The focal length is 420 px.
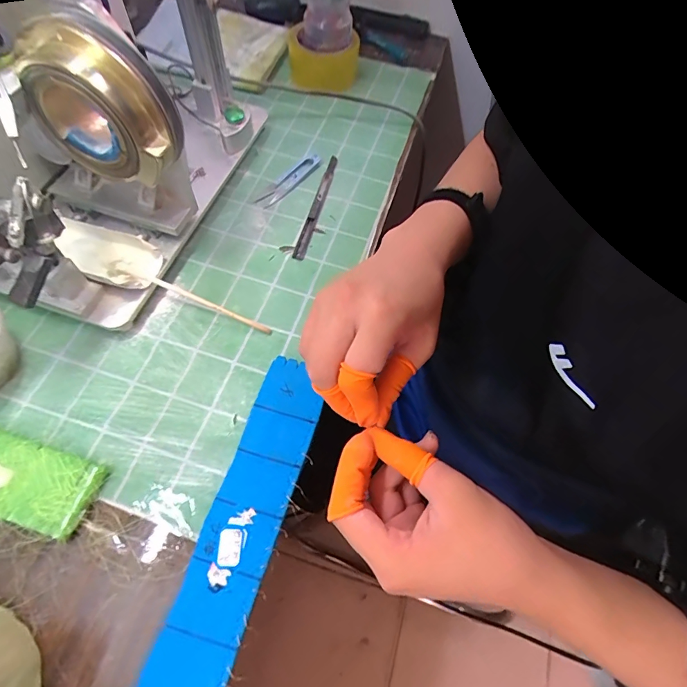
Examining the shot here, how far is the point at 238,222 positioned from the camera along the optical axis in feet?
1.550

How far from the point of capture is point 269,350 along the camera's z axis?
1.317 feet

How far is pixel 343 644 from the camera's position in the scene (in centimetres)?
82.6

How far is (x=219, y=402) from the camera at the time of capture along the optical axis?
373 mm

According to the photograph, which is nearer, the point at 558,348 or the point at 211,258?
the point at 558,348

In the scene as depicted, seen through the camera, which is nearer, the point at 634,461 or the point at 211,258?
the point at 634,461

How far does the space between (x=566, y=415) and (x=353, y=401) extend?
0.458 ft

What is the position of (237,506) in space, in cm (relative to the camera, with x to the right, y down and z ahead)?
(-8.1, 12.5, 32.2)

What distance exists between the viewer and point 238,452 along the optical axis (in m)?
0.341

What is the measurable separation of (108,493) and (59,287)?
0.179 m

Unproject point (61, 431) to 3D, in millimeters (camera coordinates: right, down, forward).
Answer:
(-236, 73, 353)

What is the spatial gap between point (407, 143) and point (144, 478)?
50.1cm

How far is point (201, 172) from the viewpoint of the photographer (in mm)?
469

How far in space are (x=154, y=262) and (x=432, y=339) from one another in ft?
0.936

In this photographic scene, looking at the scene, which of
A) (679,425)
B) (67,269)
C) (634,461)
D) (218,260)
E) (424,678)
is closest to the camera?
(679,425)

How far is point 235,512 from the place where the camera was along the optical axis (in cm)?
32.0

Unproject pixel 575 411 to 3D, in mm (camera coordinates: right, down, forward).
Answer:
(147, 43, 266)

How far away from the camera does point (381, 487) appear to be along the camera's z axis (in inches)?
11.36

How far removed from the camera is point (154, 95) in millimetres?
312

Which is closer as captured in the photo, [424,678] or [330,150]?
[330,150]

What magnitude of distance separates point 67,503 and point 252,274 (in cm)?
25.5

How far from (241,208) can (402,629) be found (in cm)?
85.1

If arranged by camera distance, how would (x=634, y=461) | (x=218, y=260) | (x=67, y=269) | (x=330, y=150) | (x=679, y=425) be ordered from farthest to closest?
(x=330, y=150) > (x=218, y=260) > (x=67, y=269) > (x=634, y=461) > (x=679, y=425)
